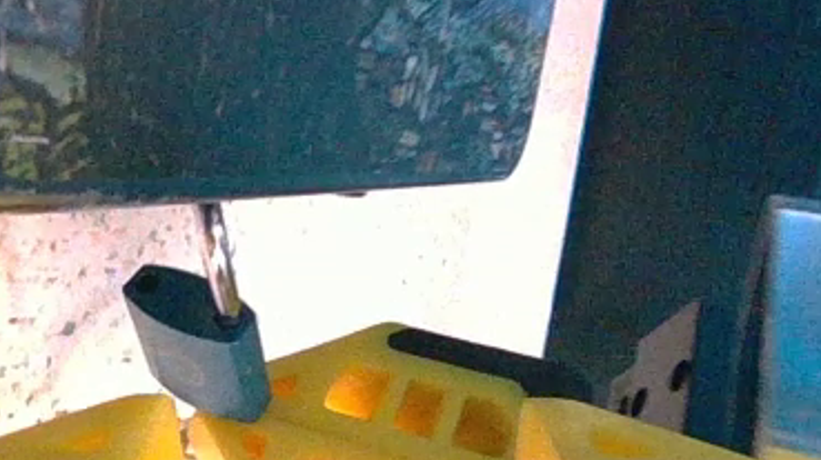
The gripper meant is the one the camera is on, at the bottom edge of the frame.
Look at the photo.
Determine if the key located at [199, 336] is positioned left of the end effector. yes
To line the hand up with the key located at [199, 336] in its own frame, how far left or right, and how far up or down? left by 24 mm and down by 22 mm
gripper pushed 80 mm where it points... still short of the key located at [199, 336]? no
